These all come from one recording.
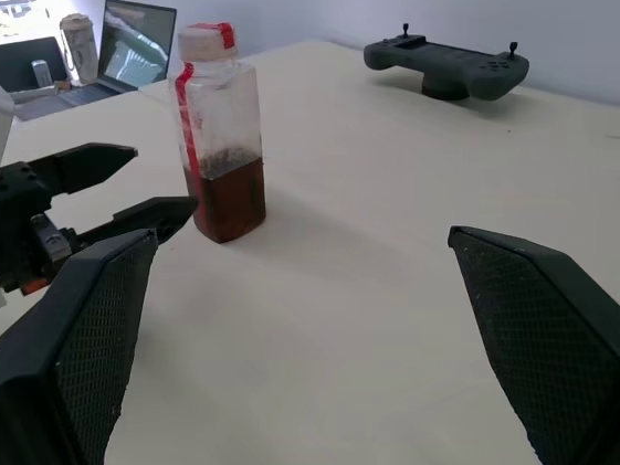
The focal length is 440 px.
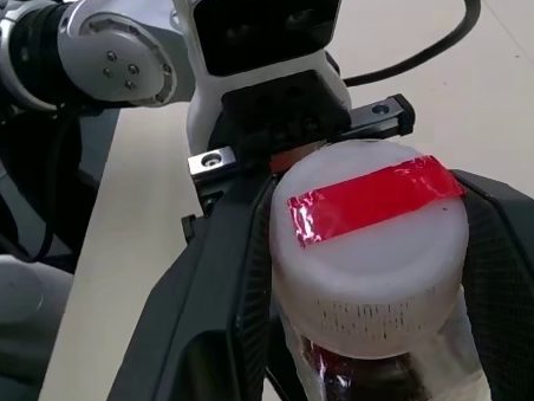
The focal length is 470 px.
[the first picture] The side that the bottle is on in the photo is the left.
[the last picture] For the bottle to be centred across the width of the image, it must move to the left.
